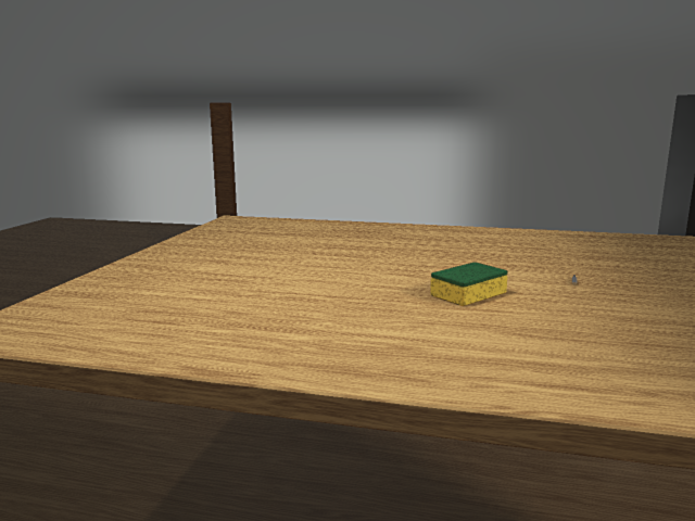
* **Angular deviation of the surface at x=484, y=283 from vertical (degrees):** 3
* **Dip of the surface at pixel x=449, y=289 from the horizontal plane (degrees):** 89
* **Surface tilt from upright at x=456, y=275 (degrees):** 88
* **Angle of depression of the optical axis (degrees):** 15
